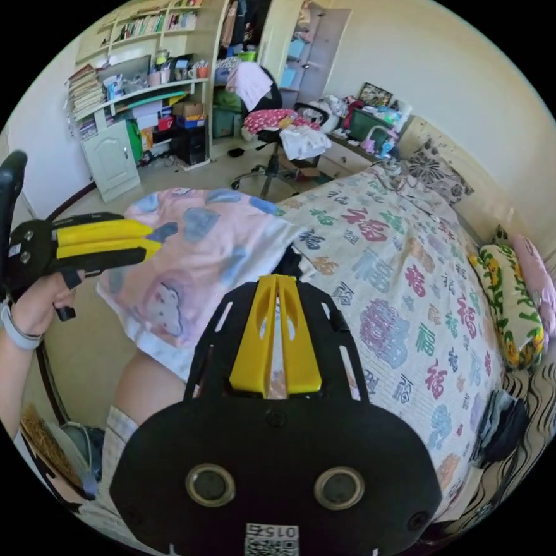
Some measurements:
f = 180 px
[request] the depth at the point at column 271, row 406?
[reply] That's 4.7 centimetres.
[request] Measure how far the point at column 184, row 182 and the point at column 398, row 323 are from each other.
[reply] Looks like 174.0 centimetres.
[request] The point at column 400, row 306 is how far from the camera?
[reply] Roughly 43.2 centimetres.
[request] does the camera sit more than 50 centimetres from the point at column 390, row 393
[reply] No.
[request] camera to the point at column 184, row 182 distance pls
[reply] Estimated at 130.3 centimetres.
